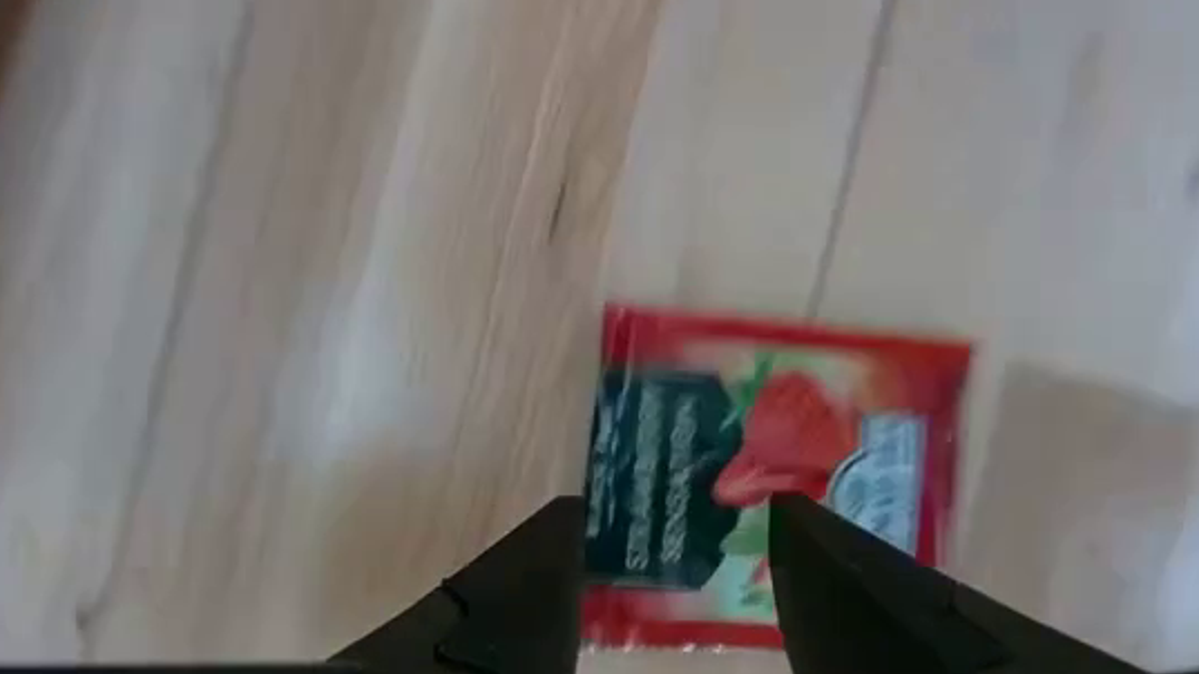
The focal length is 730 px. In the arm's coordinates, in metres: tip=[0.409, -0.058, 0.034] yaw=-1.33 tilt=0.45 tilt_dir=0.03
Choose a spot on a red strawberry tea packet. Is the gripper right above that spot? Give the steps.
Red strawberry tea packet: pixel (753, 409)
Spot straight below the gripper: (652, 517)
Gap right in the image ~ 0.020 m
Gap up in the image ~ 0.021 m
Image right, in the arm's axes = (cos(yaw), sin(yaw)) = (cos(-1.33), sin(-1.33)) = (0.238, -0.971)
Image up, in the arm's axes = (-sin(yaw), cos(yaw)) = (0.971, 0.238)
Move = gap right * image right + gap up * image up = 0.020 * (0.238, -0.971) + 0.021 * (0.971, 0.238) = (0.025, -0.014) m
Target = tip + move = (0.409, -0.058) + (0.025, -0.014) = (0.434, -0.072) m
Length of the move = sqrt(0.025**2 + (-0.014)**2) = 0.029 m
Lined up (within 0.02 m)? 0.029 >= 0.02, so no
